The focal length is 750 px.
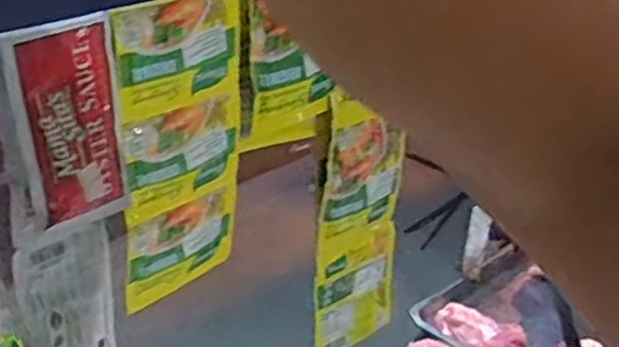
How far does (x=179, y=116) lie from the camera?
17.03 inches

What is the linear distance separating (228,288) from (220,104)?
1.46 m

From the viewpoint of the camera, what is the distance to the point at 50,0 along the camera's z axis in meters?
0.41

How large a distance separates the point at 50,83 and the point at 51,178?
50 millimetres

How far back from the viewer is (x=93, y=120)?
1.251 feet

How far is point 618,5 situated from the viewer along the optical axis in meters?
0.20

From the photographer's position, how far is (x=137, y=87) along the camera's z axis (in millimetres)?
399

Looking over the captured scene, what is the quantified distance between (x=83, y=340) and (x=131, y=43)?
0.18 m

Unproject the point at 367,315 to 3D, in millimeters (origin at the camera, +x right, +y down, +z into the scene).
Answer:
(50, 128, 698)

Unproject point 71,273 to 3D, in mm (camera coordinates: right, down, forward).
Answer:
(-138, 58, 425)

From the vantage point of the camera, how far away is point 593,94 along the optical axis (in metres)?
0.20

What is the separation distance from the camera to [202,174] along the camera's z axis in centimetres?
46.0

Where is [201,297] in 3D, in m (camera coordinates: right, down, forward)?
(-0.275, 0.311, 1.889)

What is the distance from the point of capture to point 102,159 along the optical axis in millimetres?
390

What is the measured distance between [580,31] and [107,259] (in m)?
0.32

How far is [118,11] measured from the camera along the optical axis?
37.7cm

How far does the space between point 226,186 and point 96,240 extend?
0.09 m
